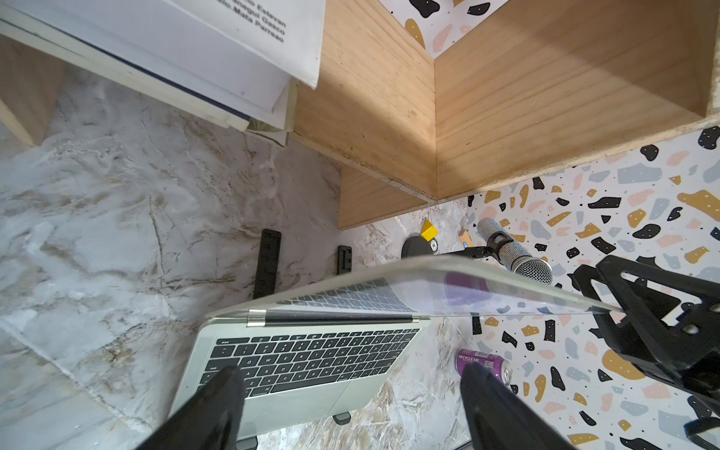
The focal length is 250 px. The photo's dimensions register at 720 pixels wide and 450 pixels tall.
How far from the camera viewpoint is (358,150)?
0.778 ft

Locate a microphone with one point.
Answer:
(533, 269)

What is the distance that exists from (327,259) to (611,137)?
0.375 metres

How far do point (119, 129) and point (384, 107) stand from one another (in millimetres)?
309

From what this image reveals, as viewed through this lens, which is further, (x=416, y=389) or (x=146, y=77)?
(x=416, y=389)

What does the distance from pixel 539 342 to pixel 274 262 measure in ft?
2.281

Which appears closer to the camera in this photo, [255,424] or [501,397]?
[501,397]

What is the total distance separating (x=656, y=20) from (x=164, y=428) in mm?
346

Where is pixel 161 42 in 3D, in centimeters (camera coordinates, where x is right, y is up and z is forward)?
(-8.1, 7.5, 10.5)

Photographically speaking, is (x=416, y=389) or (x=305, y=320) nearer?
(x=305, y=320)

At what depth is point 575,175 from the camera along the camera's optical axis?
0.654m

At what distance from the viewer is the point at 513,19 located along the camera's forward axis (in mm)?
267

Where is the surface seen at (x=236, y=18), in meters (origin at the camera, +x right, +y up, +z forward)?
(-0.048, 0.081, 0.102)

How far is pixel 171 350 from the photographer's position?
30.2cm

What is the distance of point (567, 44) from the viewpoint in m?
0.224

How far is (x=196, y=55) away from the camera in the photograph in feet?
0.364

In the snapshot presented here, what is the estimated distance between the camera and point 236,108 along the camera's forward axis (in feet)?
0.458

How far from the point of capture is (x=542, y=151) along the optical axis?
8.96 inches
